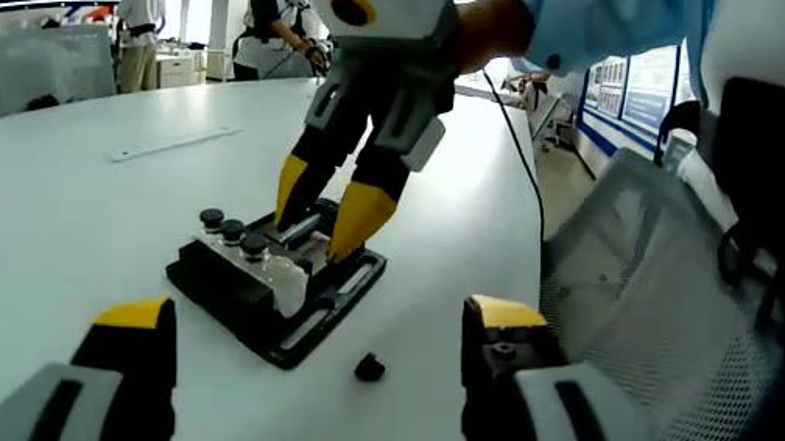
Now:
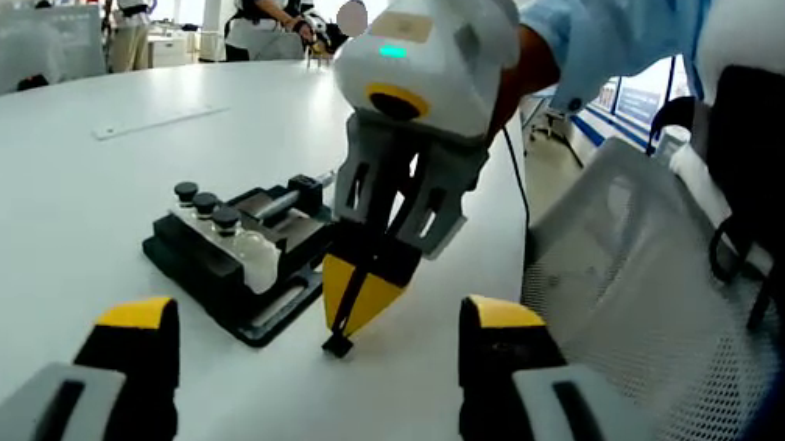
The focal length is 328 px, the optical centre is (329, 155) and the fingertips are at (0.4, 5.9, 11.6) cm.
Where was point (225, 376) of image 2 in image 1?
[255, 397]
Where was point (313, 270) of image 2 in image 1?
[338, 291]
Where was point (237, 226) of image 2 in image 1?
[265, 252]
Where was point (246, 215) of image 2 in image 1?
[272, 240]
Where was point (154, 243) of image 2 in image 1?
[179, 269]
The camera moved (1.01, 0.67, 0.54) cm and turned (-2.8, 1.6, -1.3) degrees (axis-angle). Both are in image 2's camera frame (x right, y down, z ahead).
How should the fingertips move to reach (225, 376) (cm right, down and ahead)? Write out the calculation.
In image 1: (255, 397)
Lens distortion: too large to triangulate
Depth by eye ≈ 15.2 cm
Right of the camera ≈ -6.1 cm
Down from the camera ≈ 12.8 cm
Offset = (right, down, depth) - fingertips = (-6.1, 12.8, 15.2) - (0.4, 5.9, 11.6) = (-6.5, 6.9, 3.6) cm
Is that point where the fingertips would close? no
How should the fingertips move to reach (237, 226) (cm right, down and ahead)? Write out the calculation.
In image 1: (265, 252)
Lens distortion: too large to triangulate
Depth by eye ≈ 20.9 cm
Right of the camera ≈ -6.1 cm
Down from the camera ≈ 4.8 cm
Offset = (right, down, depth) - fingertips = (-6.1, 4.8, 20.9) - (0.4, 5.9, 11.6) = (-6.5, -1.1, 9.3) cm
Is that point where the fingertips would close? no
